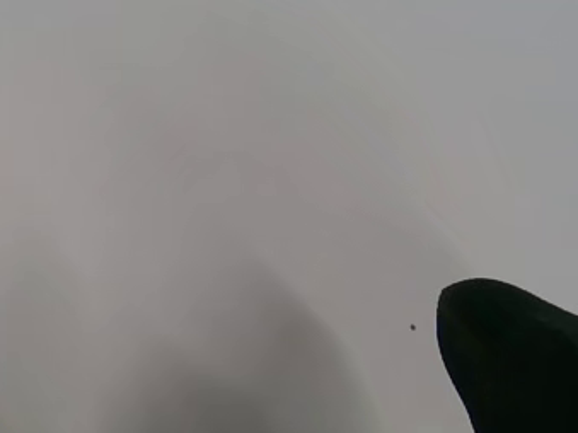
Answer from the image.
Between the spot at pixel (515, 421) and the spot at pixel (191, 420), what's closest to the camera? Tell me briefly. Answer: The spot at pixel (515, 421) is closer to the camera.
How far is the spot at pixel (352, 386) located from the spot at pixel (515, 421) (millimeters)? No need to be exact. Tell me briefly. Answer: I get 44 mm.
I want to know how far the spot at pixel (191, 420) is from the spot at pixel (517, 386). Answer in millimeters. No need to be exact. Tell me briefly. Answer: Around 57 mm.
Which one is deeper in the image, the spot at pixel (561, 386) or the spot at pixel (352, 386)? Tell me briefly. Answer: The farther one is the spot at pixel (352, 386).
